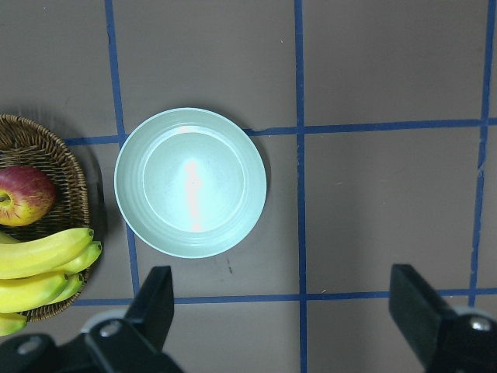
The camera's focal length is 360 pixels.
Looking at this frame, how far are the fingertips from the plate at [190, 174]? Give it in cm. No need to be exact.
34 cm
